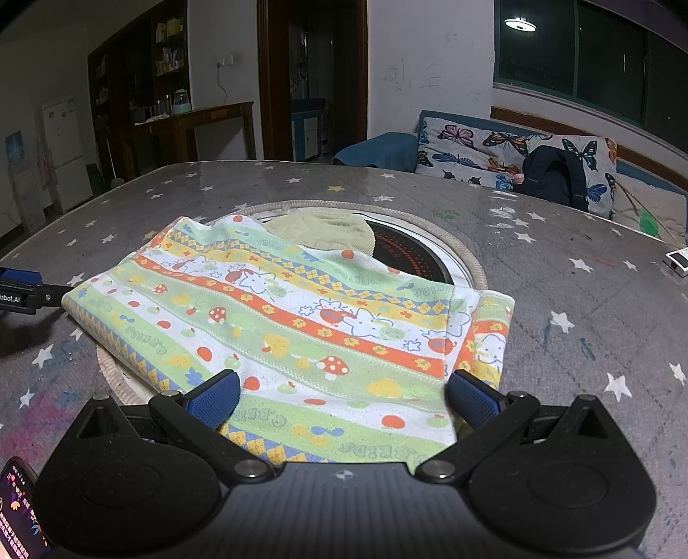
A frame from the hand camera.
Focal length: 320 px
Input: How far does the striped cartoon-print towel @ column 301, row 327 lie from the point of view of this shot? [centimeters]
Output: Its depth is about 16.9 centimeters.
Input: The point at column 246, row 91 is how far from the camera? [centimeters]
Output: About 190.8 centimeters.
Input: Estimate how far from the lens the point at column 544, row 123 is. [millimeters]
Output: It's roughly 1357 millimeters from the lens.
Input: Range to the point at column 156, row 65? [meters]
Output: Depth: 2.026 meters.
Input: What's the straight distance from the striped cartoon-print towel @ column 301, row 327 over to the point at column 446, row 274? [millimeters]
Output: About 132 millimeters, straight-line.
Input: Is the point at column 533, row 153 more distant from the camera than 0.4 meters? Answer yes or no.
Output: Yes
